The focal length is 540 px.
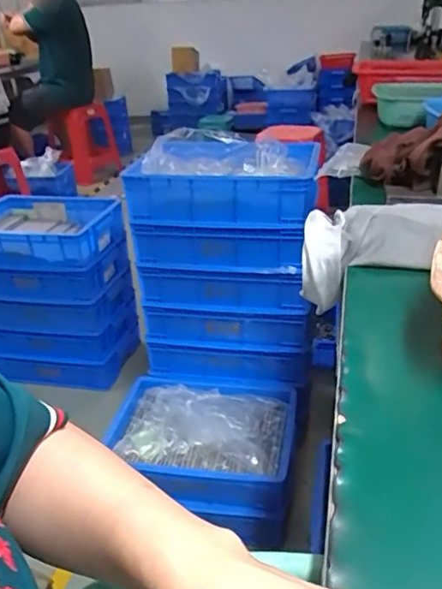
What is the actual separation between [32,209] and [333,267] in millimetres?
1256

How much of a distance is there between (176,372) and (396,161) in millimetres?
732

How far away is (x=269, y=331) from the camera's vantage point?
4.180 feet

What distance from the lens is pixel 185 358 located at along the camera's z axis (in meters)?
1.330

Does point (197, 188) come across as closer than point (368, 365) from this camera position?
No

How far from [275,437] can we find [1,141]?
2.075 meters

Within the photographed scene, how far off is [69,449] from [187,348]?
0.989m

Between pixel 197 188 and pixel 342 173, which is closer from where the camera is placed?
pixel 342 173

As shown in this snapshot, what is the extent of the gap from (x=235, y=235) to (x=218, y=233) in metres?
0.035

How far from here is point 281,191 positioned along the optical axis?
1.088 metres

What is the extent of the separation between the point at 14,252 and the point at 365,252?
3.573ft

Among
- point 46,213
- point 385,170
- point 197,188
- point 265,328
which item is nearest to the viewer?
point 385,170

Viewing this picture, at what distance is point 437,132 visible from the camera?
2.622 ft

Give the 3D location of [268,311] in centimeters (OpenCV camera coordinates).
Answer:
(10.7, 3.8, 122.1)

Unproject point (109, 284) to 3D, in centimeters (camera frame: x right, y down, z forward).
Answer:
(-32.9, -2.8, 161.2)

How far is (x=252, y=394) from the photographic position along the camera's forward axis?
4.283 feet

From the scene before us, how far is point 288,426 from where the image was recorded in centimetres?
119.3

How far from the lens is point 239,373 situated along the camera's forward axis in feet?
4.369

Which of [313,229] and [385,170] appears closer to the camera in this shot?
[313,229]

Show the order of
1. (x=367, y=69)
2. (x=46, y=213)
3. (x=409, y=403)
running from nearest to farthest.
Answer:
(x=409, y=403)
(x=367, y=69)
(x=46, y=213)

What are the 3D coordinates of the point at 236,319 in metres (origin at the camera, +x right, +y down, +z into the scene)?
(0.037, 0.059, 1.264)

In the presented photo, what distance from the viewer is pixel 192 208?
113.2 cm

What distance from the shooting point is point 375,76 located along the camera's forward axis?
4.834 ft
